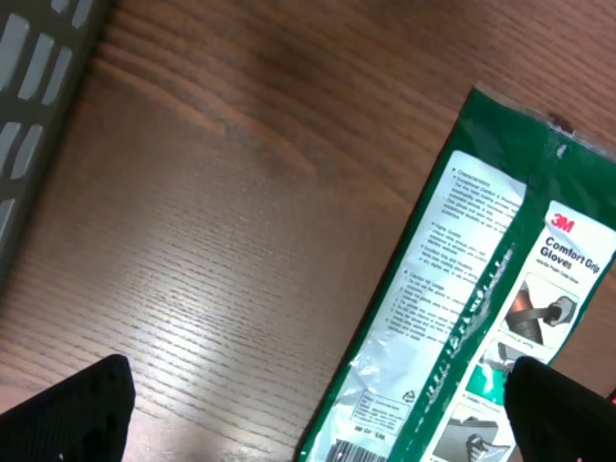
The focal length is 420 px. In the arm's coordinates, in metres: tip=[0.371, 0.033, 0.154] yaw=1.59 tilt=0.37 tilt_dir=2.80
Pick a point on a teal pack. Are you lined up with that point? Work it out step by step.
Teal pack: at (531, 204)
Spot straight below the gripper: (278, 258)
Offset right in the picture ≈ 0.155 m
Offset up in the picture ≈ 0.034 m
Picture right, in the arm's axes = (cos(yaw), sin(yaw)) = (cos(1.59), sin(1.59)) = (-0.019, 1.000)
Picture up, in the arm's axes = (-sin(yaw), cos(yaw)) = (-1.000, -0.019)
Move = offset right × picture right + offset up × picture up = 0.155 × (-0.019, 1.000) + 0.034 × (-1.000, -0.019) = (-0.037, 0.154) m
New position = tip + move = (0.371, 0.033) + (-0.037, 0.154) = (0.334, 0.187) m
Distance to move = √((-0.037)² + 0.154²) = 0.158 m
Lined up (within 0.02 m)? 0.158 ≥ 0.02, so no
